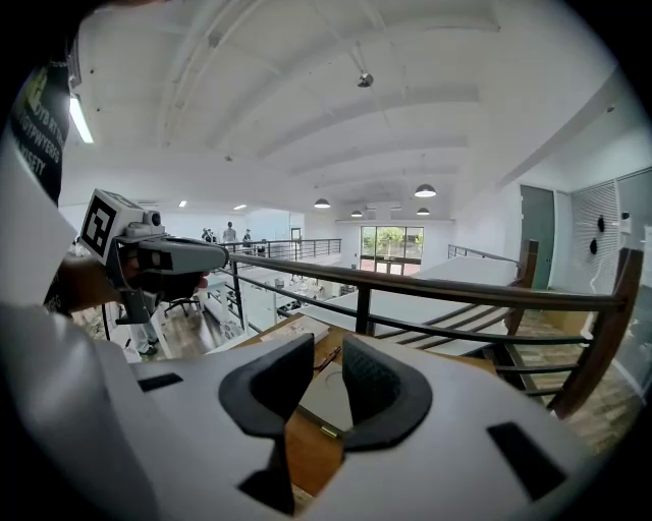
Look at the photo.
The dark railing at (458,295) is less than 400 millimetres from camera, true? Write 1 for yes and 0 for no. 0
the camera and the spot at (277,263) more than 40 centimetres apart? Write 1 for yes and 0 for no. 1
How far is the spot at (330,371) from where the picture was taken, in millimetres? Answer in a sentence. From where the picture was taken, the spot at (330,371) is about 420 millimetres away.
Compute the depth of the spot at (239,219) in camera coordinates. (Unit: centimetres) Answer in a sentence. Looking through the camera, the spot at (239,219) is about 574.2 centimetres away.
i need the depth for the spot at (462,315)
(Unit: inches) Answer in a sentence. Relative to the camera, the spot at (462,315) sits at a depth of 62.5 inches.
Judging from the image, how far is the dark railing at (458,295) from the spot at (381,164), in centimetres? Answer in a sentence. The distance from the dark railing at (458,295) to the spot at (381,164) is 526.6 centimetres.
